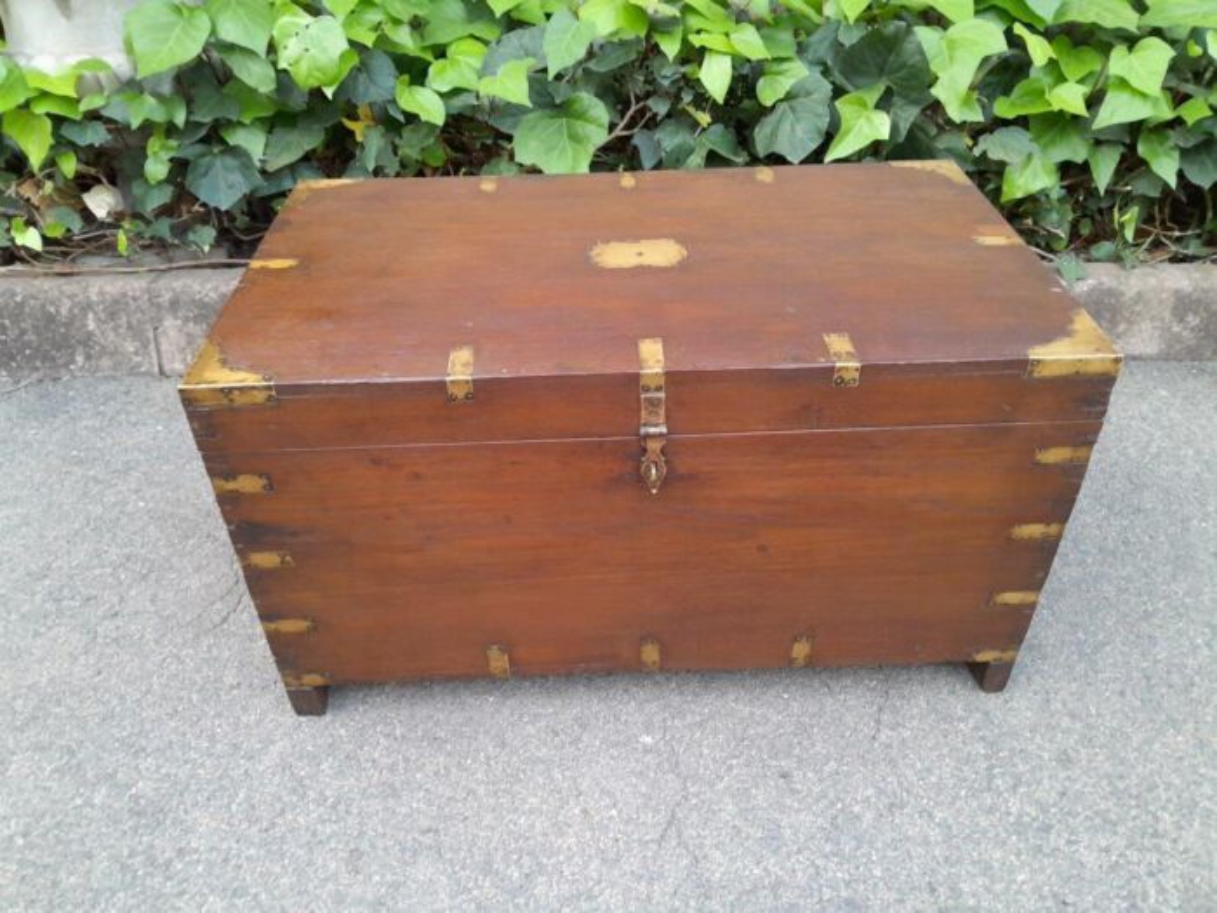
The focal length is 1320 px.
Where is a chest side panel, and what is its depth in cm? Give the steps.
Position in the image: (651, 553)
Edge pixels: (247, 567), (1061, 533)
Size in the image = sqrt((1061 - 247)^2 + (567 - 533)^2) = 815 px
Physical size: about 86.5 cm
Depth = focal length * physical size / size in the image = 1320 * 86.5 / 815 = 140.1 cm
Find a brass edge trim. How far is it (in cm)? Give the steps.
Position in the image: (223, 383)
Edge pixels: (185, 376), (275, 393)
Size in the image = sqrt((275 - 185)^2 + (393 - 376)^2) = 92 px
Physical size: about 8.8 cm
Depth = focal length * physical size / size in the image = 1320 * 8.8 / 92 = 126.3 cm
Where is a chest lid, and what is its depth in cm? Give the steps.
Position in the image: (668, 280)
Edge pixels: (223, 315), (1078, 308)
Size in the image = sqrt((1078 - 223)^2 + (315 - 308)^2) = 855 px
Physical size: about 88.8 cm
Depth = focal length * physical size / size in the image = 1320 * 88.8 / 855 = 137.1 cm
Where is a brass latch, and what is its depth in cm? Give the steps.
Position in the image: (652, 413)
Edge pixels: (651, 339), (654, 493)
Size in the image = sqrt((654 - 651)^2 + (493 - 339)^2) = 154 px
Physical size: about 15.0 cm
Depth = focal length * physical size / size in the image = 1320 * 15.0 / 154 = 128.6 cm
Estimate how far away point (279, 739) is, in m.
1.50
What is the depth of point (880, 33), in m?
1.92
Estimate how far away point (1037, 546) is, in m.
1.41
